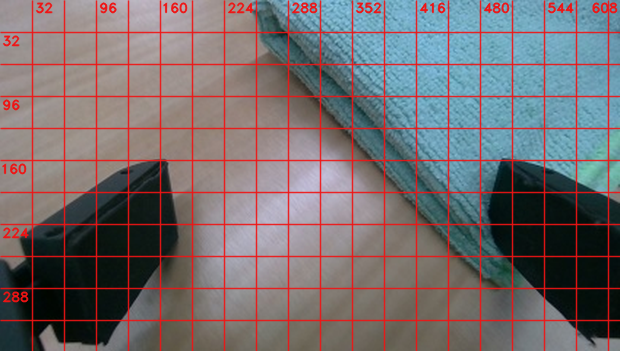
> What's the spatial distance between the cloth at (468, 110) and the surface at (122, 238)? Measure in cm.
around 9.5 cm
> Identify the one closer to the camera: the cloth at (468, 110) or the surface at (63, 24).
the cloth at (468, 110)
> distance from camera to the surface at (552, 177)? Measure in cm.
around 7.0 cm
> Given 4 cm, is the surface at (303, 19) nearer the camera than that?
no
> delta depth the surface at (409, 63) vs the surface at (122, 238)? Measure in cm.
around 2.9 cm
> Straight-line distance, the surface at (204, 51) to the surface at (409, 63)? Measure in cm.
around 7.9 cm
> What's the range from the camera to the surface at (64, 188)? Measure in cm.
around 10.0 cm
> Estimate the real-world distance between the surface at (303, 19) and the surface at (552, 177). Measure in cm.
around 7.5 cm
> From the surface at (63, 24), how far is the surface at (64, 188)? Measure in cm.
around 7.4 cm
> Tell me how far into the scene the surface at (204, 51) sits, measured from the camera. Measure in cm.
around 12.4 cm
